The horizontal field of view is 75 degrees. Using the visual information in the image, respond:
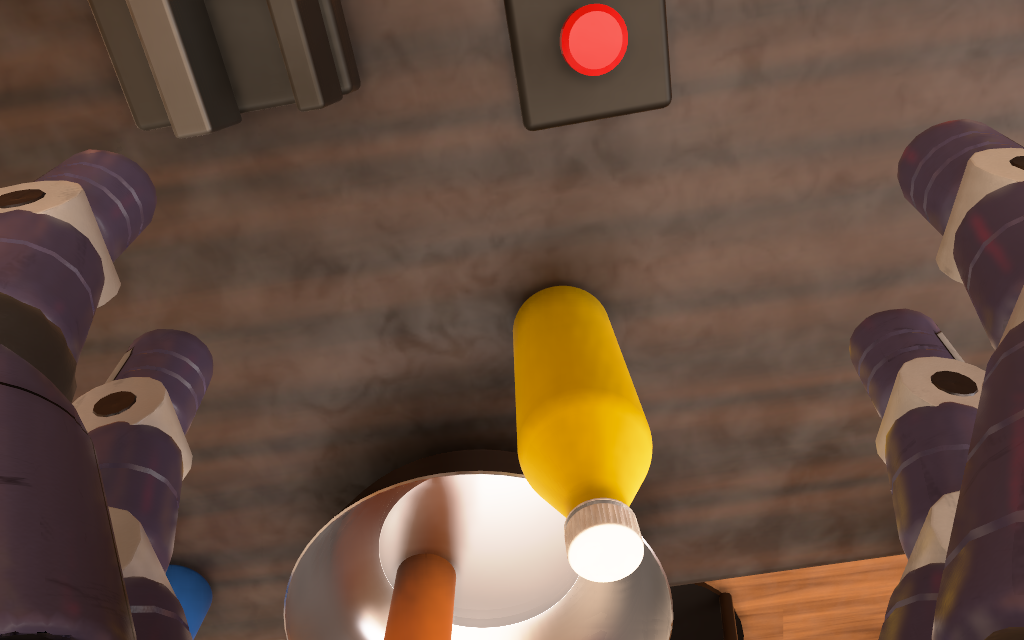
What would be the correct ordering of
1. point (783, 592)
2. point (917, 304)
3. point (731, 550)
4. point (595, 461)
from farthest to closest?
1. point (783, 592)
2. point (731, 550)
3. point (917, 304)
4. point (595, 461)

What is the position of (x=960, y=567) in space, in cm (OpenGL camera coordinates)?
(4.6, -2.6, -6.9)

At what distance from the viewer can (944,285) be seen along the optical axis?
50.1 cm

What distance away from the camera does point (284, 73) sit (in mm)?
402

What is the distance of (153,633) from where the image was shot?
0.123 metres

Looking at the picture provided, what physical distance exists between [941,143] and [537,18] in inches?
11.69

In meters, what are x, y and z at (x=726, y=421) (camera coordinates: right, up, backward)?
(0.177, -0.084, -0.547)

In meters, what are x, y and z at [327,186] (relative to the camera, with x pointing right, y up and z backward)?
(-0.129, 0.093, -0.464)

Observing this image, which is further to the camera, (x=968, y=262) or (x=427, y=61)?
(x=427, y=61)

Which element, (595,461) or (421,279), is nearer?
(595,461)

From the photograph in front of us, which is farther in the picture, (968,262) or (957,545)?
(968,262)

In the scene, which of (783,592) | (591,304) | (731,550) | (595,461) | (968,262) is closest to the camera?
(968,262)

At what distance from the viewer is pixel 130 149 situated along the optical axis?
45.2cm

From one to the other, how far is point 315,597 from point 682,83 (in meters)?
0.482

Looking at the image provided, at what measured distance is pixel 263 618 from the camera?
0.627m

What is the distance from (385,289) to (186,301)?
150 mm

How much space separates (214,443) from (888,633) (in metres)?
0.531

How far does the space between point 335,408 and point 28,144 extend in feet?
0.917

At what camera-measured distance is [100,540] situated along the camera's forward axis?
0.076m

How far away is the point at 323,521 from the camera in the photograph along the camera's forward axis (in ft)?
1.910

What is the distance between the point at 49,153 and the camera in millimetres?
452

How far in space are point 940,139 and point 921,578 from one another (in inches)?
4.31

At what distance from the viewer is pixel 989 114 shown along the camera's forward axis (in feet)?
1.480
